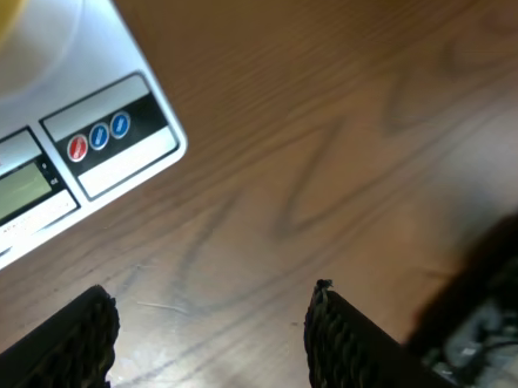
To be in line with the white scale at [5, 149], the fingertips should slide 0.114 meters to the left.
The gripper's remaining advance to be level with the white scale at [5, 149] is 0.121 meters.
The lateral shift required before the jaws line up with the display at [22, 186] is 0.107 meters to the left.
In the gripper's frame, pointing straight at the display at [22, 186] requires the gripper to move down.
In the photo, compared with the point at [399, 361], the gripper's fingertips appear higher.
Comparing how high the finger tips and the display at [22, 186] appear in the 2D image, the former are lower.
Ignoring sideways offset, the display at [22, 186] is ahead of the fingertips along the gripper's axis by 0.117 meters.
